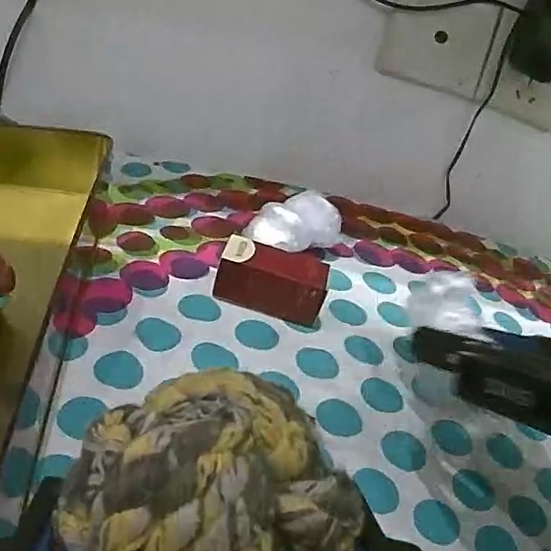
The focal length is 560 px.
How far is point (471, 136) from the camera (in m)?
0.408
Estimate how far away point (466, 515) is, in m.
0.231
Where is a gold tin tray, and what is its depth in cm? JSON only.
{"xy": [32, 180], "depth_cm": 36.4}
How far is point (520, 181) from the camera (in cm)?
42.4
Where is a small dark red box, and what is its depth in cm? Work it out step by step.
Position in the image: (265, 279)
Endpoints: (219, 265), (326, 293)
Size in pixels = √((326 − 219)² + (293 − 265)²) = 111 px
Physical size ≈ 6.1 cm
Distance = focal length × physical size ÷ size in pixels = 560 × 6.1 ÷ 111 = 30.8 cm
